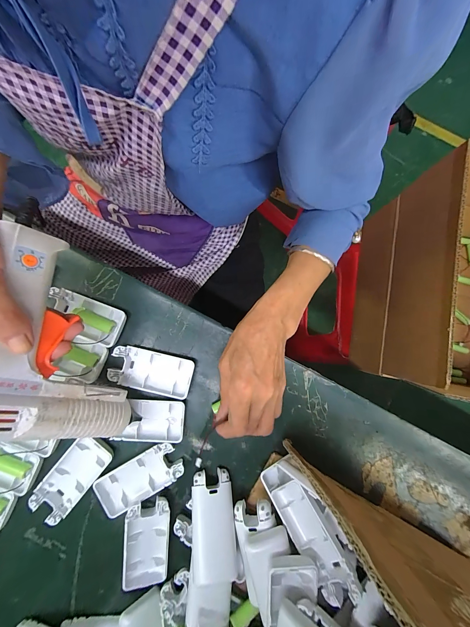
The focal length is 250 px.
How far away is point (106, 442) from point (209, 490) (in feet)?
0.43

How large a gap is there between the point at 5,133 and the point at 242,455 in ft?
1.33

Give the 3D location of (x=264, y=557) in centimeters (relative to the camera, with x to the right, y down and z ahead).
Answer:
(2.8, 23.1, 23.9)

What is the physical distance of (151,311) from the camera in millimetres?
314

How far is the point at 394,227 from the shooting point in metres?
0.47

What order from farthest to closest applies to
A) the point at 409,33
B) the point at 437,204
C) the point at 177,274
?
the point at 177,274
the point at 437,204
the point at 409,33

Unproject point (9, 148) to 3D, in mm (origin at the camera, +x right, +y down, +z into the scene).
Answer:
(-210, -154, 235)

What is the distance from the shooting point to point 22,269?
0.20m

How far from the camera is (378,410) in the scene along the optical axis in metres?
0.31

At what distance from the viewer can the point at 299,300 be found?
28.0 cm

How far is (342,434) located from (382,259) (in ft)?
1.15

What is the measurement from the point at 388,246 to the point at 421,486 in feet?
1.27

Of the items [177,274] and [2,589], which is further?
[177,274]

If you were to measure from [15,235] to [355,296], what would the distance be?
1.949 ft

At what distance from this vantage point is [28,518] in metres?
0.28

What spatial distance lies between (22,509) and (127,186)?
1.276 feet

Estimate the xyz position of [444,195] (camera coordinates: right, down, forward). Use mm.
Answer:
(303, -170, 364)

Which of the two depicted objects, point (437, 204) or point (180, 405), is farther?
point (437, 204)

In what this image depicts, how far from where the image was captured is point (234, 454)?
300 millimetres

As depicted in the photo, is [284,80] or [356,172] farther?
[356,172]

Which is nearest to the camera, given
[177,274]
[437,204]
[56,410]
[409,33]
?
[409,33]

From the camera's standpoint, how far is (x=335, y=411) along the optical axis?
0.31m

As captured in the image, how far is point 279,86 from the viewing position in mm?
159
